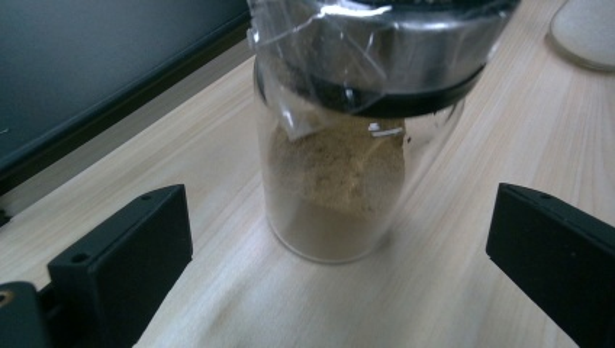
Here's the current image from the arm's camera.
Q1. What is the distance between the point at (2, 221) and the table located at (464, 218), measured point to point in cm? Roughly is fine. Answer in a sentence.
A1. A straight line from the point at (2, 221) to the table located at (464, 218) would be 23 centimeters long.

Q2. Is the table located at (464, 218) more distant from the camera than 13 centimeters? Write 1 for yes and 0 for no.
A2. 1

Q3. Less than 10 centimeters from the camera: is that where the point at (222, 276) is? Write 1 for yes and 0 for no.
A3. 0

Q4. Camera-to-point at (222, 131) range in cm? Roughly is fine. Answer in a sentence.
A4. Looking through the camera, the point at (222, 131) is about 19 centimeters away.

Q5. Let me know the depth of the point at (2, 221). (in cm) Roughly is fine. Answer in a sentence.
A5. From the lens, the point at (2, 221) is about 15 centimeters away.

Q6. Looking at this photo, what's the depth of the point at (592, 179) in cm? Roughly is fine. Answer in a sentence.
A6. The image puts the point at (592, 179) at a depth of 19 centimeters.

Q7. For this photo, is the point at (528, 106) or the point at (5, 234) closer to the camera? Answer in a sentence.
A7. Between the point at (528, 106) and the point at (5, 234), the one closer to the camera is the point at (5, 234).

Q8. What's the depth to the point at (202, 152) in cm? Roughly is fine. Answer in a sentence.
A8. The distance between the lens and the point at (202, 152) is 18 centimeters.

